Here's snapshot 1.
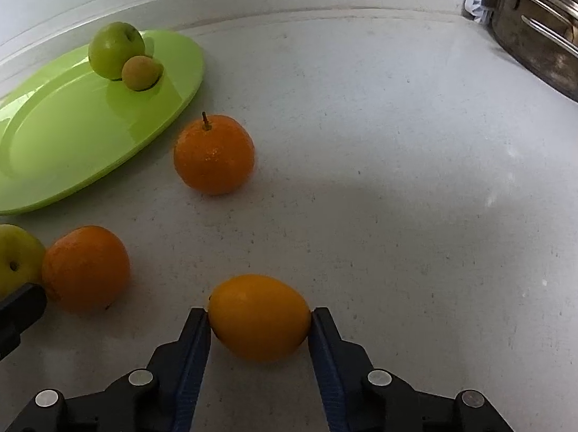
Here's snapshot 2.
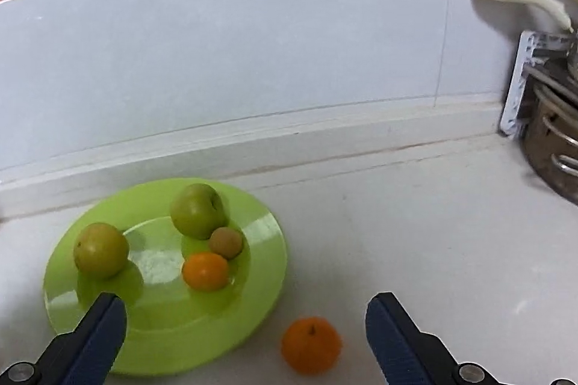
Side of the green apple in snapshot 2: left.
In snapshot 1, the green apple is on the left.
